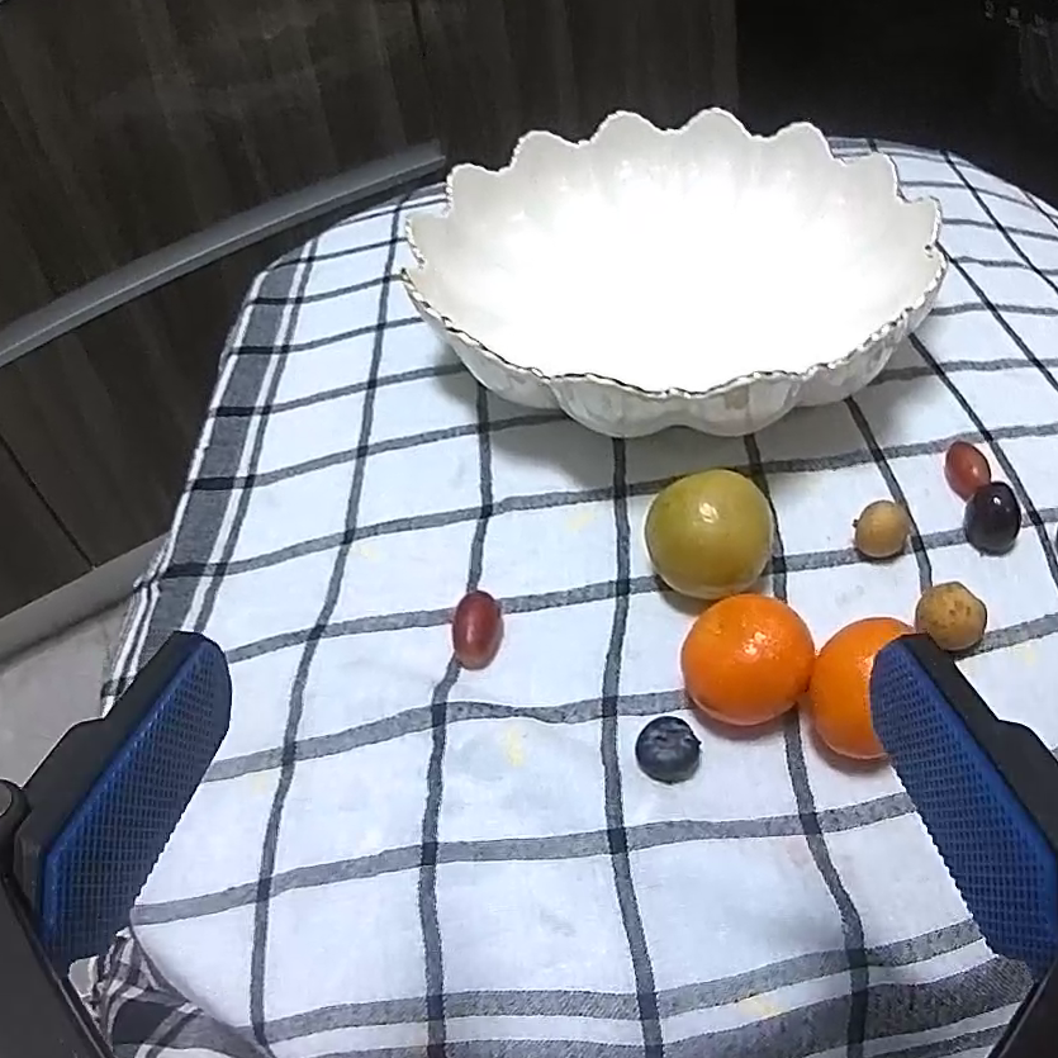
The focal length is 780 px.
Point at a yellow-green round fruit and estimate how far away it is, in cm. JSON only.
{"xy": [708, 535], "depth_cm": 26.9}
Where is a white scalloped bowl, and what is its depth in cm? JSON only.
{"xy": [674, 279], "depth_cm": 45.7}
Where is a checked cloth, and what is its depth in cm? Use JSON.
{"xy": [560, 887], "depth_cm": 21.1}
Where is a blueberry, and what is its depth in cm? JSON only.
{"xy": [668, 748], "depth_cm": 23.5}
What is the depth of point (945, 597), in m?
0.250
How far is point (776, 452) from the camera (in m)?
0.350
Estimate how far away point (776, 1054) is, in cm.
16.6
